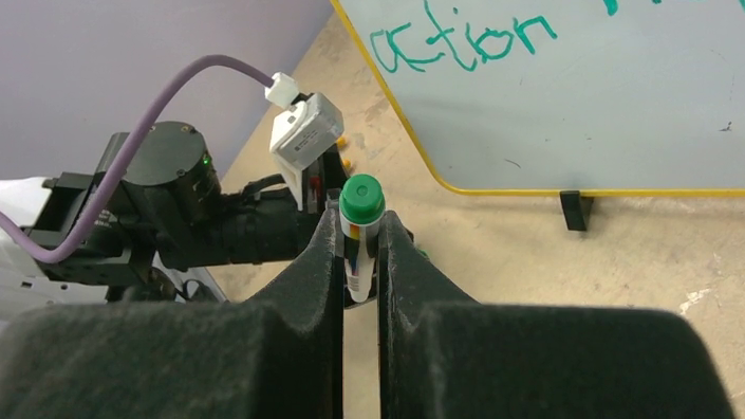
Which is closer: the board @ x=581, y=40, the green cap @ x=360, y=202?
The green cap
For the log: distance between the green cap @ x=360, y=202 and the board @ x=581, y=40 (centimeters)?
20.4 cm
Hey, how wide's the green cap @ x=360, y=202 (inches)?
0.4 in
